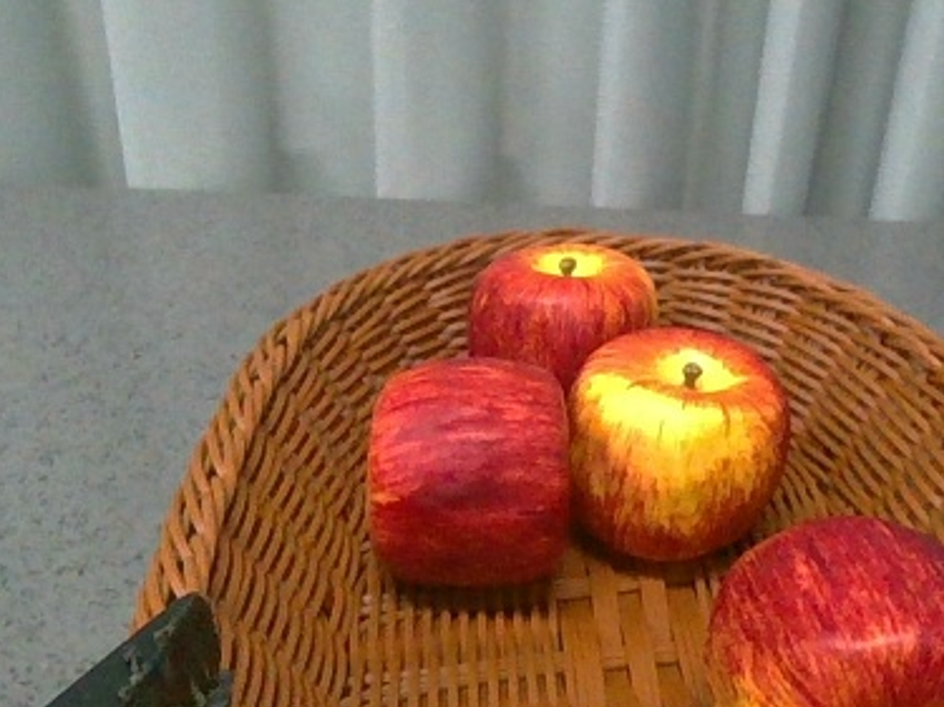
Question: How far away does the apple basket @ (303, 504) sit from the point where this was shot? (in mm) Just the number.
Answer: 308

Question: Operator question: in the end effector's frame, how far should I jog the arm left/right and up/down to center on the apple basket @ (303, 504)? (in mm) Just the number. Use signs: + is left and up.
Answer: (78, -114)

